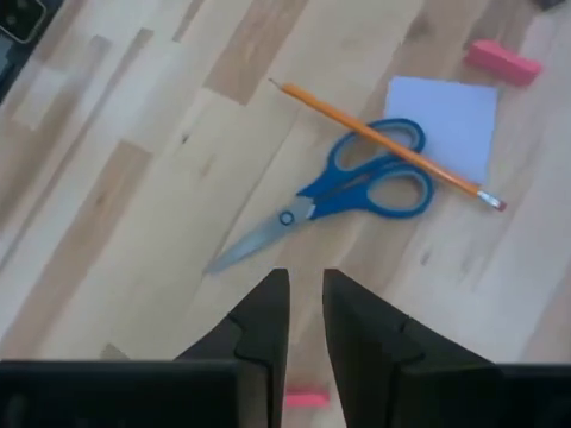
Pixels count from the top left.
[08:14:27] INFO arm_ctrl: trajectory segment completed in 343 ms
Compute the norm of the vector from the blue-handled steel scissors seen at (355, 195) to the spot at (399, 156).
~1.6 inches
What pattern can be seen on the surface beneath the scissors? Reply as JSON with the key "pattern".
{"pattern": "parallel strips in lighter and darker tones"}
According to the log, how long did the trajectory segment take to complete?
The trajectory segment took 343 ms to complete.
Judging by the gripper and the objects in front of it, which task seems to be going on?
Picking up or sorting stationery items
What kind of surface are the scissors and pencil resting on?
They are resting on a light wooden surface.
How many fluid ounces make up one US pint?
One US pint is 16 US fluid ounces.
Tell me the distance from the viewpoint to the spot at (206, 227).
~12.4 inches
